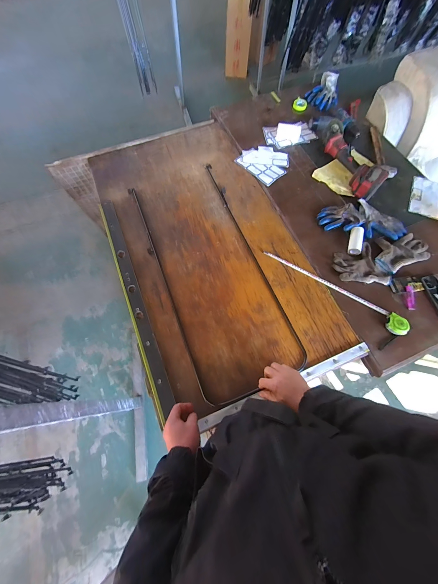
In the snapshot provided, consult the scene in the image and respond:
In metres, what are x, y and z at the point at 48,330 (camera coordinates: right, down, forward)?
(-1.155, 0.262, 1.535)

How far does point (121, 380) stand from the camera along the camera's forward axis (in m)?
1.381

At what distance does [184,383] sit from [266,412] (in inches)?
12.68

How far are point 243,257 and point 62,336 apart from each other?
1.397 metres

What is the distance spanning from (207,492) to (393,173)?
1245 millimetres

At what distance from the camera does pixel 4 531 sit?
1114mm

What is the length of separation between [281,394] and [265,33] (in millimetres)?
2763

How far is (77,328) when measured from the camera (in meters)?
1.481

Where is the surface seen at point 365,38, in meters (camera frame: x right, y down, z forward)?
(1.091, -1.893, 1.693)

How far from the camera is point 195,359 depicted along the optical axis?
69.5cm

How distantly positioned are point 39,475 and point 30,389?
0.323 metres

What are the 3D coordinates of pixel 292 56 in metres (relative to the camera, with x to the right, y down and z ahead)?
(0.557, -1.793, 1.727)

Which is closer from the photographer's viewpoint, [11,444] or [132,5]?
[11,444]

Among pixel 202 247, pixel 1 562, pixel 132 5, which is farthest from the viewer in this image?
pixel 132 5

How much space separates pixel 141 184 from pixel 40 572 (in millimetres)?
1857

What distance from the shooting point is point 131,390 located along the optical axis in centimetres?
135.1

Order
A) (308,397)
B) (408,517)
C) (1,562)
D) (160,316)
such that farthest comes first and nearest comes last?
(1,562)
(160,316)
(308,397)
(408,517)

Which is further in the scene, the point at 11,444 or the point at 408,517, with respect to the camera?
the point at 11,444

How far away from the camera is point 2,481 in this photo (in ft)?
2.512

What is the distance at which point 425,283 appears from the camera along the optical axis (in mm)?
764

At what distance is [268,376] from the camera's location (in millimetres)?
635

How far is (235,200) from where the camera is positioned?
928 mm

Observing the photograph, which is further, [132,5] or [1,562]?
[132,5]
